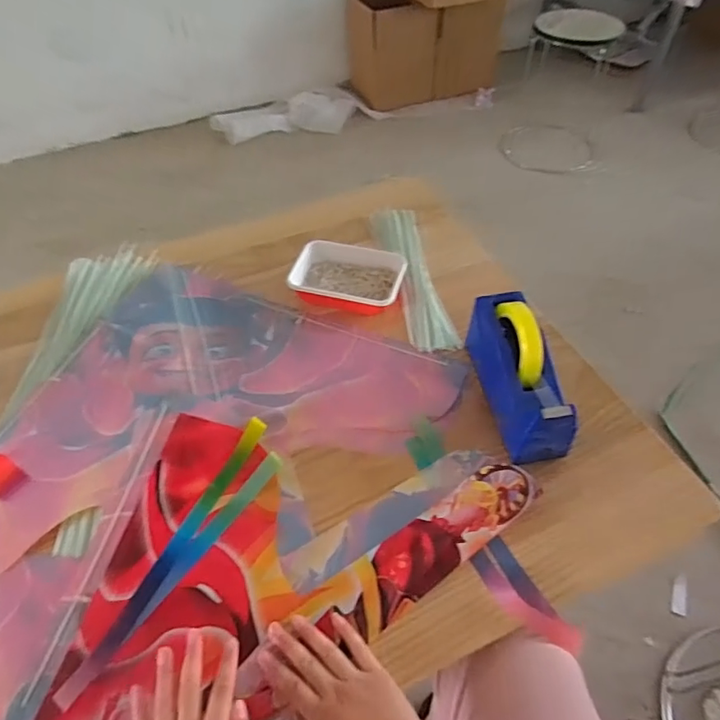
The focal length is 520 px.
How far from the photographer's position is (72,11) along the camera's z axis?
1802 millimetres

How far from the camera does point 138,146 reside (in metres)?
2.085

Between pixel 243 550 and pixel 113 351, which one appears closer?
pixel 243 550

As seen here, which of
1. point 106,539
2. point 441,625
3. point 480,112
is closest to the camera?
point 441,625

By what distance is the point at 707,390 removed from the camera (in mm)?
1441

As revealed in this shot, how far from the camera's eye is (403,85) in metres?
2.185

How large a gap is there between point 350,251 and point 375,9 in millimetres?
1620

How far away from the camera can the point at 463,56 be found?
2.158 metres

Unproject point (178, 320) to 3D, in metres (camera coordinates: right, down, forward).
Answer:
(-0.269, -0.059, 0.773)

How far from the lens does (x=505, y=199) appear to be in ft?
7.027

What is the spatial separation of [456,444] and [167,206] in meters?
1.702

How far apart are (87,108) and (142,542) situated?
206.9cm

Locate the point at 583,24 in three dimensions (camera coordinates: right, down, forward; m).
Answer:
(0.737, -1.108, 1.720)

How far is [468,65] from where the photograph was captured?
2204mm

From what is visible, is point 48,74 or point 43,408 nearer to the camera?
point 43,408

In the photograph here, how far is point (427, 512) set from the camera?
1.928 ft

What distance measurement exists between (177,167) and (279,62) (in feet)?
2.147

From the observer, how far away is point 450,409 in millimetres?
676

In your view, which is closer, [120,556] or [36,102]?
[120,556]

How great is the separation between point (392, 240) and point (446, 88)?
1.690 metres

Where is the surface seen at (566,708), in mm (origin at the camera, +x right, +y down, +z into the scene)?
(192, 323, 483)

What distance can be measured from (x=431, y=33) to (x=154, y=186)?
123.9 cm

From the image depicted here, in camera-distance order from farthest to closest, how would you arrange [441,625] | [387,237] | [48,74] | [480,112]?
1. [480,112]
2. [48,74]
3. [387,237]
4. [441,625]
